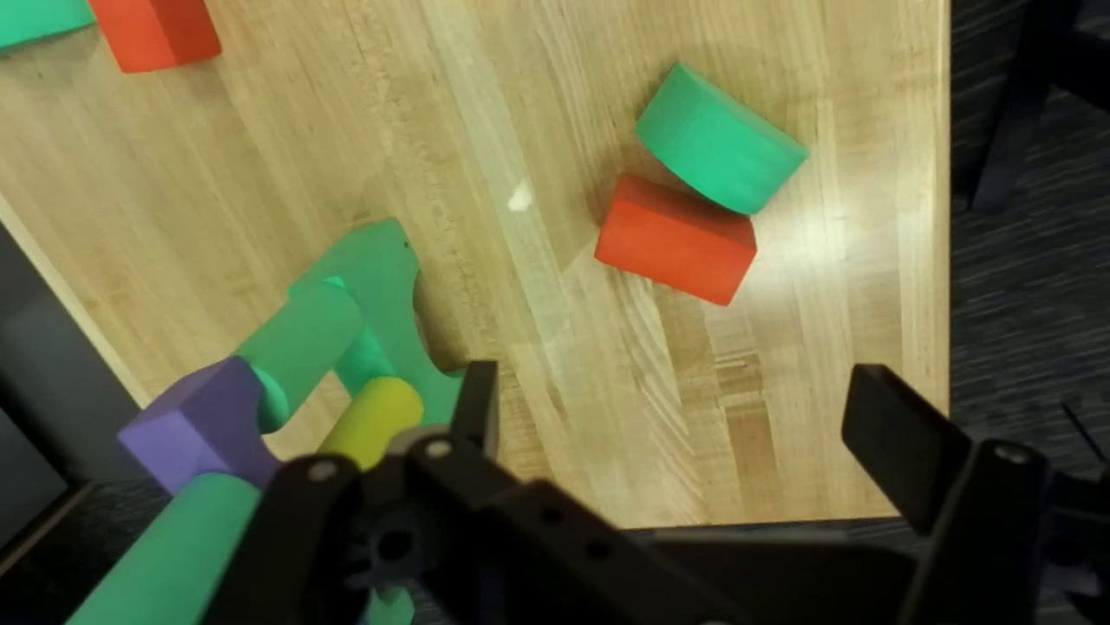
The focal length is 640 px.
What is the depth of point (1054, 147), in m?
1.027
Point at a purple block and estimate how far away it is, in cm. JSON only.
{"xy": [191, 437], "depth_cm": 22.7}
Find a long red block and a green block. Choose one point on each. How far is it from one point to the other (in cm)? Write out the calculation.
Long red block: at (676, 240), depth ≈ 32.2 cm
Green block: at (734, 157), depth ≈ 29.3 cm
Difference in the image plane ≈ 4.0 cm
Depth difference = 32.2 - 29.3 = 2.9 cm
Total distance = sqrt(difference in the image plane^2 + depth difference^2) = sqrt(4.0^2 + 2.9^2) = 4.9 cm
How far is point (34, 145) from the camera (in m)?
0.413
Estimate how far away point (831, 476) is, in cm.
43.2
